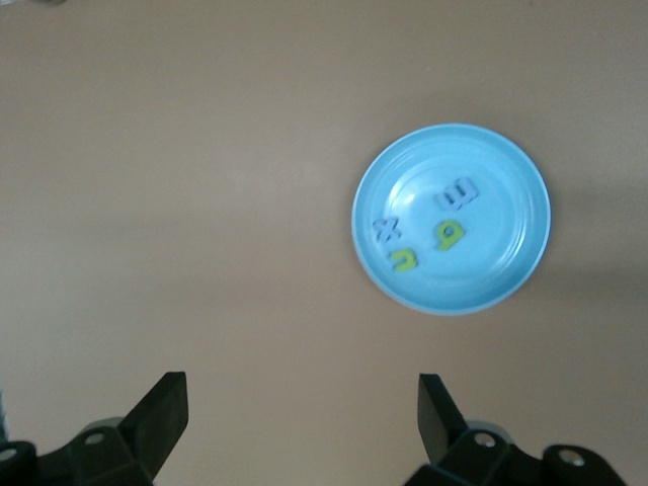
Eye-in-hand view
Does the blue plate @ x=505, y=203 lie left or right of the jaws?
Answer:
right
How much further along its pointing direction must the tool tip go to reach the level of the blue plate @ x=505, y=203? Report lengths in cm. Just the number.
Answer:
25.0
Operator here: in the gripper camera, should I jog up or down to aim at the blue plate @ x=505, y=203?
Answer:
up
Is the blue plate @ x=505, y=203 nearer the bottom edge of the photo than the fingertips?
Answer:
no
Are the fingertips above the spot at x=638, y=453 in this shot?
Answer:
yes
